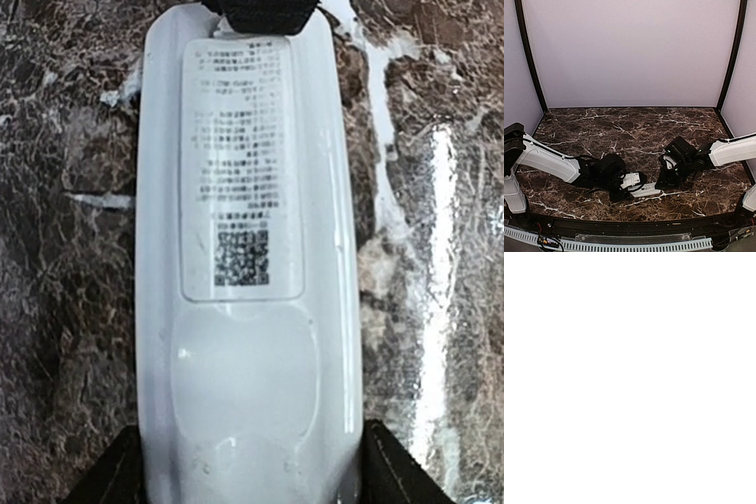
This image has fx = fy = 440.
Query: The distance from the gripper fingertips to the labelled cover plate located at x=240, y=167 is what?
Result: The labelled cover plate located at x=240, y=167 is 6.3cm away.
